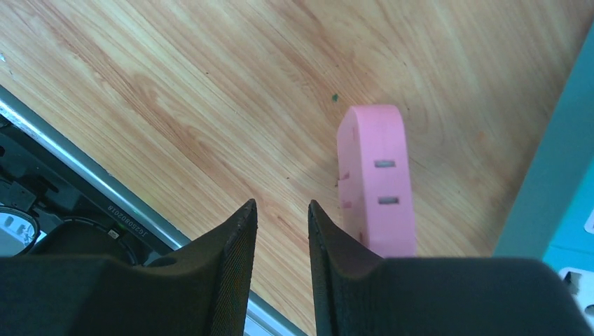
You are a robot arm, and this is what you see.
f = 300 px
What's the distance between the spot at (536, 302) and the spot at (177, 265)?
A: 0.140 meters
B: 0.030 meters
C: 0.065 meters
D: 0.014 meters
C
hey which is further back, the spot at (79, 213) or the spot at (536, 302)
A: the spot at (536, 302)
B: the spot at (79, 213)
B
How far away does the spot at (477, 194) sit from the point where this was shot?
A: 0.086 meters
B: 0.163 meters
C: 0.310 meters
D: 0.045 meters
B
Is the spot at (458, 186) nearer to the camera than the spot at (309, 13), or the other way round?
A: the spot at (309, 13)
B: the spot at (458, 186)
A
